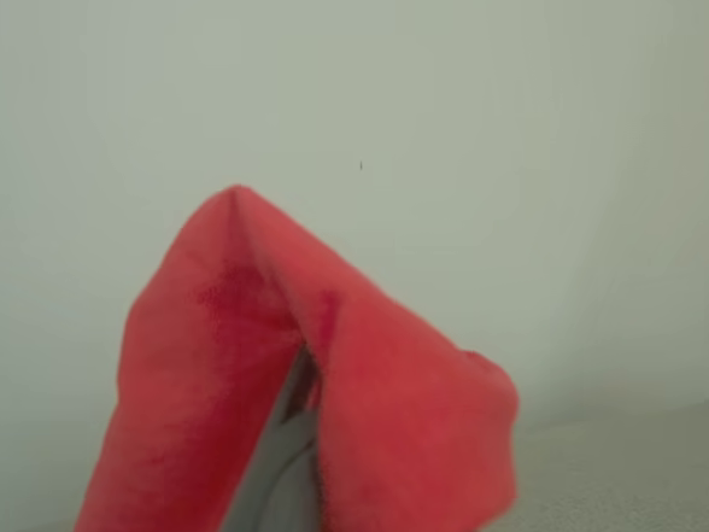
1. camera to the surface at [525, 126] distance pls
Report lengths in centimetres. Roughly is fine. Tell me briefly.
81 centimeters, roughly.
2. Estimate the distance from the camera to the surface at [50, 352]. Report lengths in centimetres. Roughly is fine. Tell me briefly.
That's 66 centimeters.
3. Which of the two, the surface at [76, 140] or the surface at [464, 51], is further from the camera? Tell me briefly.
Probably the surface at [464, 51].
